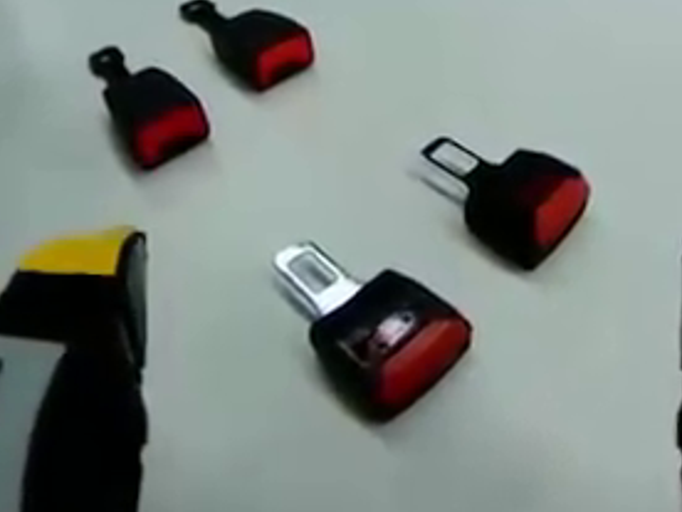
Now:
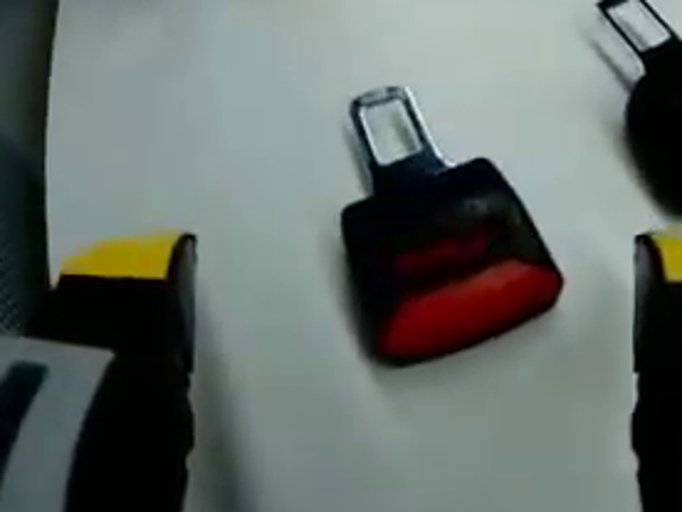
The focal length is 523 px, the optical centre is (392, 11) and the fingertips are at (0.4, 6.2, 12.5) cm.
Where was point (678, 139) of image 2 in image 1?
[507, 224]
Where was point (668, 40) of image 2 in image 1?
[478, 164]
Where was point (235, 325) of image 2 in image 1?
[257, 435]
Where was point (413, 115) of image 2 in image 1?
[321, 258]
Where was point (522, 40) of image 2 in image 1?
[374, 189]
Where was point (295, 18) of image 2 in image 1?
[193, 209]
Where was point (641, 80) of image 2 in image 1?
[468, 196]
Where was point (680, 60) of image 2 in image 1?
[491, 175]
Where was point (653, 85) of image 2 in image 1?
[478, 196]
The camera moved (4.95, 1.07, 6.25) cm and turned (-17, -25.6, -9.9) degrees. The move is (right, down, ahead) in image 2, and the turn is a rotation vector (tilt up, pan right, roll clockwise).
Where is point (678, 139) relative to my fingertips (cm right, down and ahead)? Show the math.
Same point in image 1: (507, 224)
Lens distortion: too large to triangulate
Estimated depth ≈ 13.2 cm
Right of the camera ≈ 8.3 cm
Down from the camera ≈ 3.7 cm
From the fingertips = (right, down, depth) - fingertips = (8.3, 3.7, 13.2) - (0.4, 6.2, 12.5) = (7.9, -2.5, 0.7) cm
If I closed now, would that point be between the fingertips? no
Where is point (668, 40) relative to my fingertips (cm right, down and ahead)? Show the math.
Same point in image 1: (478, 164)
Lens distortion: too large to triangulate
Estimated depth ≈ 16.6 cm
Right of the camera ≈ 9.7 cm
Down from the camera ≈ 1.0 cm
From the fingertips = (right, down, depth) - fingertips = (9.7, 1.0, 16.6) - (0.4, 6.2, 12.5) = (9.3, -5.2, 4.1) cm
If I closed now, would that point be between the fingertips? no
